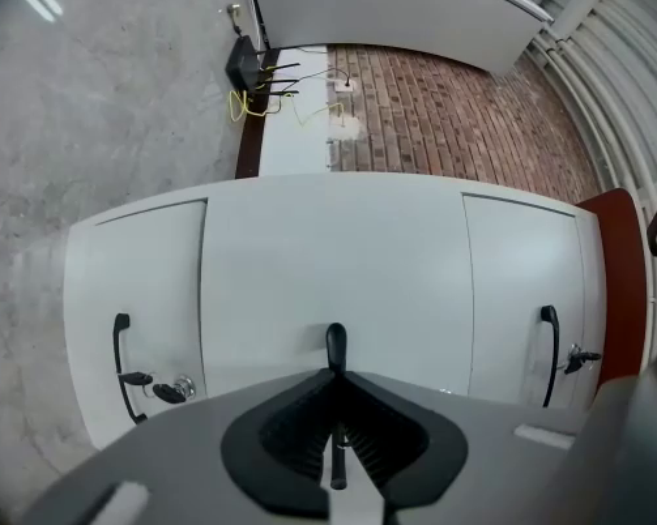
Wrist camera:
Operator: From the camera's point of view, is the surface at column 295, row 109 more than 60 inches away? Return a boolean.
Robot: False
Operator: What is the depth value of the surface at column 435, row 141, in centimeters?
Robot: The z-distance from the camera to the surface at column 435, row 141 is 76.7 centimeters.
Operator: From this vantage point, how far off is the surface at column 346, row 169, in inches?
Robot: The depth of the surface at column 346, row 169 is 30.0 inches.
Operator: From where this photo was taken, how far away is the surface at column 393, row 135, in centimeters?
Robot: The surface at column 393, row 135 is at a depth of 77.8 centimeters.
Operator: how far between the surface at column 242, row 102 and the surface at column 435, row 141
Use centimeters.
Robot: The surface at column 435, row 141 lies at a distance from the surface at column 242, row 102 of about 86.3 centimeters.
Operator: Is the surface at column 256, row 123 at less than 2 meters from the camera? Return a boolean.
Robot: True
